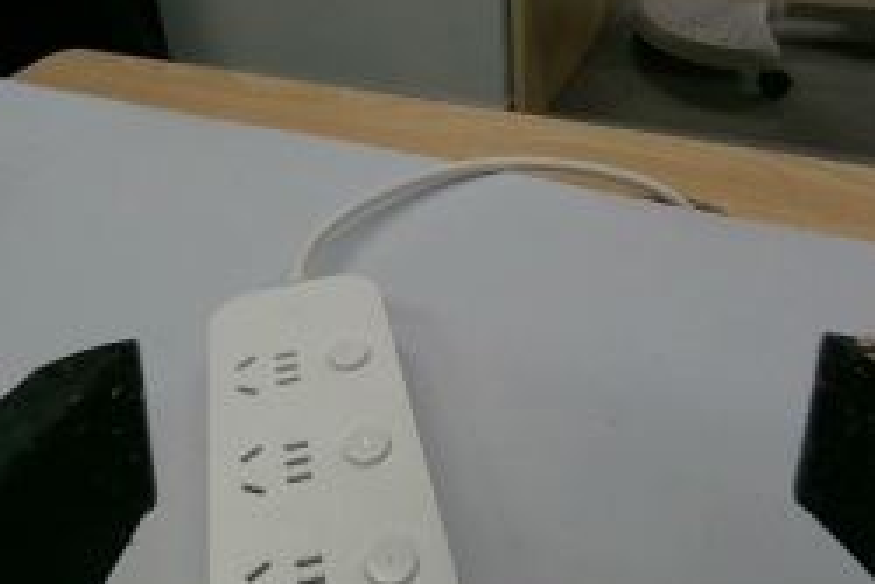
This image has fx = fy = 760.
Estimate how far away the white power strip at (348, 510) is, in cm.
22.8
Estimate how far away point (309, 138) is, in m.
0.465
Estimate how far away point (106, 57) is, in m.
0.665
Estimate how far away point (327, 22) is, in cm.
163.9
